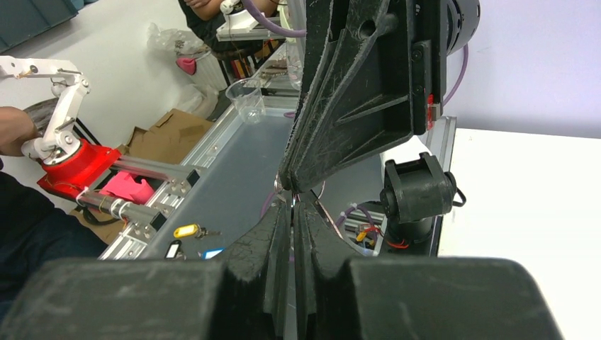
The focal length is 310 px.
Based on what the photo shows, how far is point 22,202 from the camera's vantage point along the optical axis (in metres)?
0.86

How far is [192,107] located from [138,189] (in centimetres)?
188.0

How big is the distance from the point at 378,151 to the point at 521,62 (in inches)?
20.00

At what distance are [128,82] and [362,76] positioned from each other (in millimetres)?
2488

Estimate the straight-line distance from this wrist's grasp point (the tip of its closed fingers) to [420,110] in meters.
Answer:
0.09

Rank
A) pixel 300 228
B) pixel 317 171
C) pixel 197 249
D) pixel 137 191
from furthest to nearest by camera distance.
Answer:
pixel 137 191 → pixel 197 249 → pixel 317 171 → pixel 300 228

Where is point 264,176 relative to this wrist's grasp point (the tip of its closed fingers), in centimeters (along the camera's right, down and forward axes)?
(-7.0, -0.3, 50.6)

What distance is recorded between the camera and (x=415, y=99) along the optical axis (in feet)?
0.55

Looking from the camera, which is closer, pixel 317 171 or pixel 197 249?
pixel 317 171

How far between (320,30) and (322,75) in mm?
26

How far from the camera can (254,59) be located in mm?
1746

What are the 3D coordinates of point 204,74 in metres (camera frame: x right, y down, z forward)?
(-0.758, -0.772, 2.479)

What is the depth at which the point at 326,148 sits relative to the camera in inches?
5.78

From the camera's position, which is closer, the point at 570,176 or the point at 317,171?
the point at 317,171

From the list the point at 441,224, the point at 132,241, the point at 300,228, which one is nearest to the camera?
the point at 300,228

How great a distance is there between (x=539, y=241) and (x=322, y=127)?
45.9 cm

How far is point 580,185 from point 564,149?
3.28 inches

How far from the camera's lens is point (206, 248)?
1.824ft

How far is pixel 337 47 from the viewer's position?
149mm

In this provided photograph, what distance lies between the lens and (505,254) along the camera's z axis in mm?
432

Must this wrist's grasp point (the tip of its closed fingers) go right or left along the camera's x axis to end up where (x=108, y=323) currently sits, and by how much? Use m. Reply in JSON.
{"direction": "left", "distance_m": 0.016}

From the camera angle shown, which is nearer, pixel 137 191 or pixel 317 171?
pixel 317 171

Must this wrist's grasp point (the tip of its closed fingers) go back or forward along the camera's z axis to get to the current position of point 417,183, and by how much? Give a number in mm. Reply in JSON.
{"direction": "forward", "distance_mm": 232}

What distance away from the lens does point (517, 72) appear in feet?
1.73

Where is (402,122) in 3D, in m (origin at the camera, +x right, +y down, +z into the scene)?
(0.059, -0.026, 0.172)

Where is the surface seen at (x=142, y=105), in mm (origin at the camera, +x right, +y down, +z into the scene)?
(-1194, -486, 2338)

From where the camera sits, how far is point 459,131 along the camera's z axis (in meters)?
0.62
